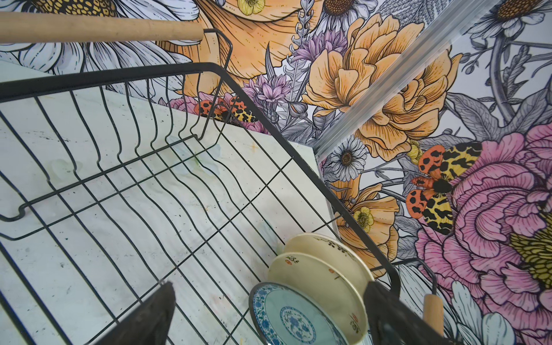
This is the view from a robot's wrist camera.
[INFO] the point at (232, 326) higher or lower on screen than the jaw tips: lower
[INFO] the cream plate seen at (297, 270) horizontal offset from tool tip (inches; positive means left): -1.6
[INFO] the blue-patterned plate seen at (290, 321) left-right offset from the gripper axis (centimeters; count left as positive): -3.0
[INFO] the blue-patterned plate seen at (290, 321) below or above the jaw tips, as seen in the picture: below
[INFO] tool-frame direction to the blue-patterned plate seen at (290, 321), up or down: down
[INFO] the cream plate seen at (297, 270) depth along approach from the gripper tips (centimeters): 13.2
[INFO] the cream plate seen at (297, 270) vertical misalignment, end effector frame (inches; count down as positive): 5.5
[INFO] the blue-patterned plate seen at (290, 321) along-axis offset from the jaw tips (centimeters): 9.7
